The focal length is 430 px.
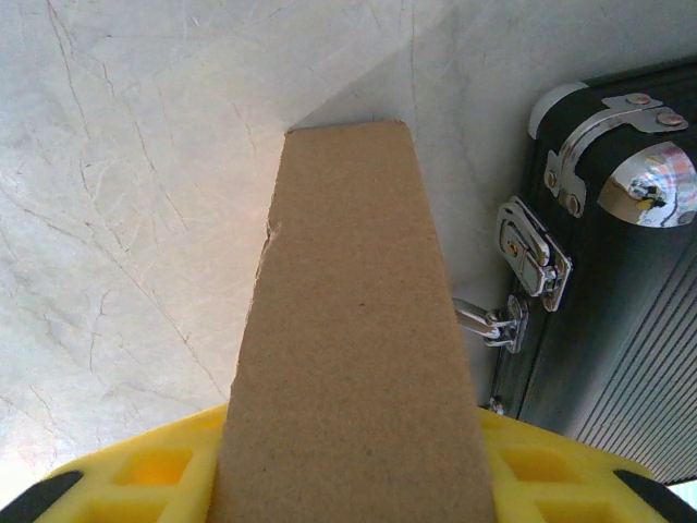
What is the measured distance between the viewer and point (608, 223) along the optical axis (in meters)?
0.12

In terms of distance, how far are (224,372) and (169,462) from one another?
16.4 cm

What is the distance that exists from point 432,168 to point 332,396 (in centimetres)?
11.4

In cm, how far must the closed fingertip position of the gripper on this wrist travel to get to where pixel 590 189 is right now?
9.1

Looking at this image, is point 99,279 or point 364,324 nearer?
point 364,324

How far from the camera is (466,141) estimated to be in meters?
0.16

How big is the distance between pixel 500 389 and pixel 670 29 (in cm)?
18.0

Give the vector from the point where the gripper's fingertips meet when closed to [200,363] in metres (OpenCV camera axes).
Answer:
(-0.074, 0.017, 0.129)

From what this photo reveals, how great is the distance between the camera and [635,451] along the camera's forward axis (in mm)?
230

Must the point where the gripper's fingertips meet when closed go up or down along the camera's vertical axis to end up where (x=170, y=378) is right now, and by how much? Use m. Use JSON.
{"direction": "down", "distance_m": 0.026}

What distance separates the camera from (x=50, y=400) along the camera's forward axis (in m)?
0.22

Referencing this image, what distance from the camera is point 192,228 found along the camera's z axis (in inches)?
6.40

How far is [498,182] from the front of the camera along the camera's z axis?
172 mm

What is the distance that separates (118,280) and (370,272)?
0.423ft

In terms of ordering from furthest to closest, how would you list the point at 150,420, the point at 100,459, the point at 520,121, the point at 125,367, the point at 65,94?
the point at 150,420 > the point at 125,367 > the point at 520,121 > the point at 65,94 > the point at 100,459

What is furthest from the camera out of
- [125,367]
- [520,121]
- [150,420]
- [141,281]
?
[150,420]

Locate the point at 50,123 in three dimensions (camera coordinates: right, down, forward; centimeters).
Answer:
(-8.8, -4.2, 12.8)

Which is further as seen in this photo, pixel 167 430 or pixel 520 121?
pixel 520 121

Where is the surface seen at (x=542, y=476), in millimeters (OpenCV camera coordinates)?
(33, 35, 70)

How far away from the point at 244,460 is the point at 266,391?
0.01 m

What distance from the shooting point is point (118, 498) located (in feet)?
0.19

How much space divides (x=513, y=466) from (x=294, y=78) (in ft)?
0.38

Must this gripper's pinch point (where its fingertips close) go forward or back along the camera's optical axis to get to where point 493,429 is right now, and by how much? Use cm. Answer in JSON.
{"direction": "back", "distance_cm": 1.8}

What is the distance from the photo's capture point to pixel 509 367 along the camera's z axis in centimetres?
22.0

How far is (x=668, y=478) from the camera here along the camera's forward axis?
0.927 ft

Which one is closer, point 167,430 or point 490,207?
point 167,430

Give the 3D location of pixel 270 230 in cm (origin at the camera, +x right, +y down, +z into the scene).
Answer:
(-1.7, -0.8, 10.4)
